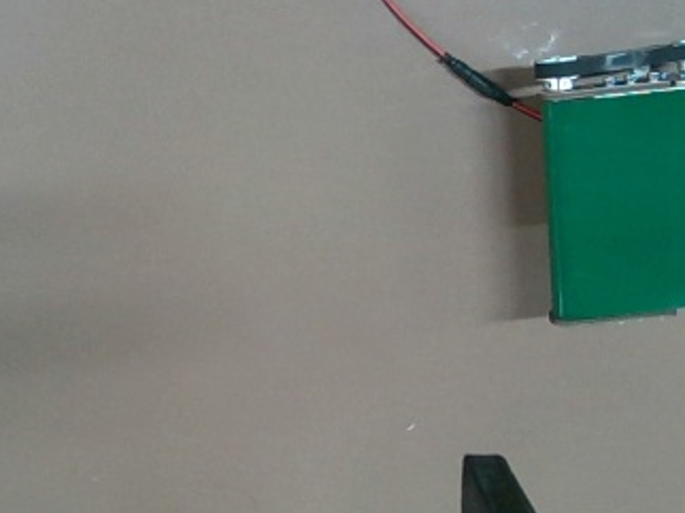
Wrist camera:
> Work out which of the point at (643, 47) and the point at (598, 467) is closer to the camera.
the point at (643, 47)
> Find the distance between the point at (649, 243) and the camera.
56.1 cm
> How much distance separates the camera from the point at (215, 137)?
58.6 cm
